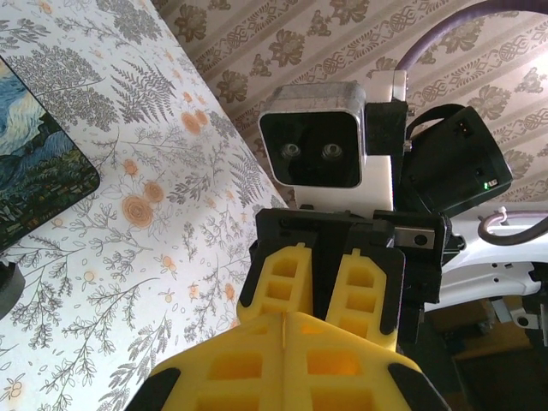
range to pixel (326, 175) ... 15 cm
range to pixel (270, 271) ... 14 cm
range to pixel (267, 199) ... 66 cm
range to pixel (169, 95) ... 52 cm
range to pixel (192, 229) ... 44 cm
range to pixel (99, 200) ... 34 cm
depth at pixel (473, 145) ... 19 cm
